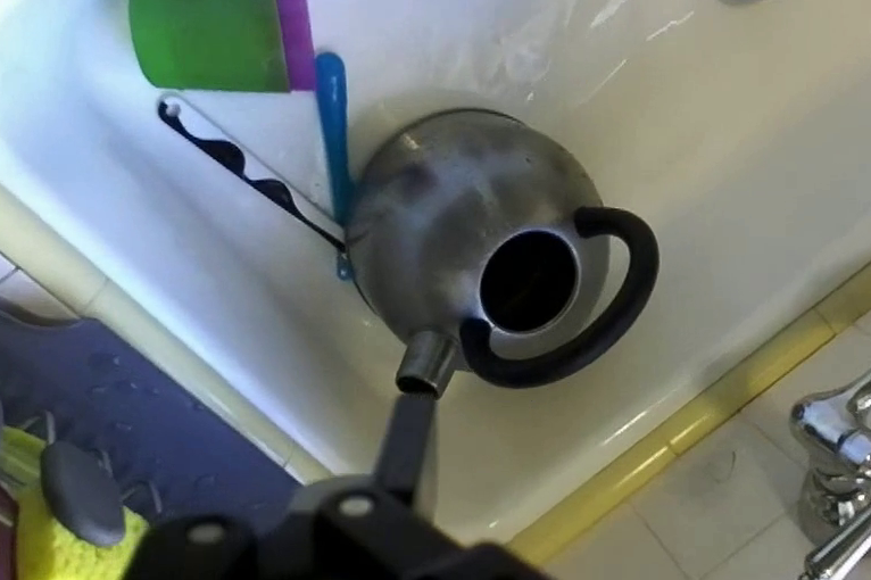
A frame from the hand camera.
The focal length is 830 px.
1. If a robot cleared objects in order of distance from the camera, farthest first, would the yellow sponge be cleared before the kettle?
No
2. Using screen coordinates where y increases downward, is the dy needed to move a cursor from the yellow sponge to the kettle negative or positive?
Negative
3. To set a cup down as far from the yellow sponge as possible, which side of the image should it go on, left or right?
Right
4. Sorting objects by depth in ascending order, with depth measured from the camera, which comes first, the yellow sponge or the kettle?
The yellow sponge
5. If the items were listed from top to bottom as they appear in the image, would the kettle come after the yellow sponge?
No
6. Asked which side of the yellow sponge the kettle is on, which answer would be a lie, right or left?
Left
